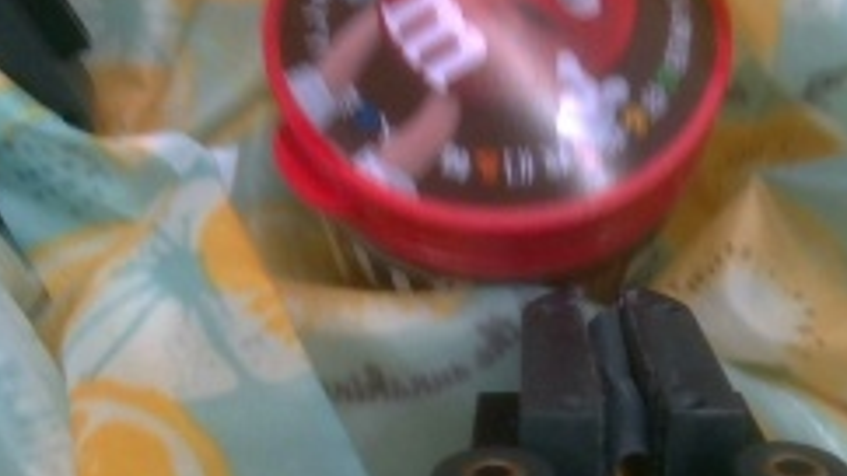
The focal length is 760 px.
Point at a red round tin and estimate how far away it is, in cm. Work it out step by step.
Position in the image: (498, 47)
Edges: (271, 78), (726, 78)
Span in the image = 726 - 271 = 455 px
True span ≈ 6.1 cm
Depth = focal length × true span / span in the image = 760 × 6.1 / 455 = 10.2 cm
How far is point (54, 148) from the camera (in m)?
0.107
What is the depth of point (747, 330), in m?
0.109
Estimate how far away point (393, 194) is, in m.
0.095
